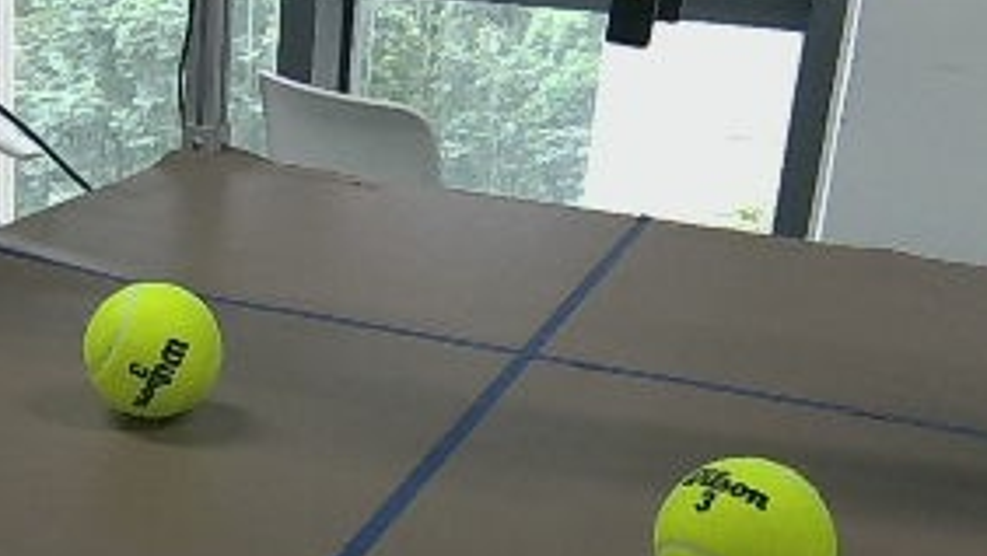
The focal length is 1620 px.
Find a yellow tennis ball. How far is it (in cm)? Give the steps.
Position in the image: (743, 529)
Edges: (656, 545), (834, 545)
Apparent size = 834 − 656 = 178 px
Real size ≈ 6.7 cm
Distance = focal length × real size ÷ apparent size = 1620 × 6.7 ÷ 178 = 61.0 cm
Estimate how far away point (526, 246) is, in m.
1.181
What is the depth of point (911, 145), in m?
2.306
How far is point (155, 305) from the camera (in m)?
0.791
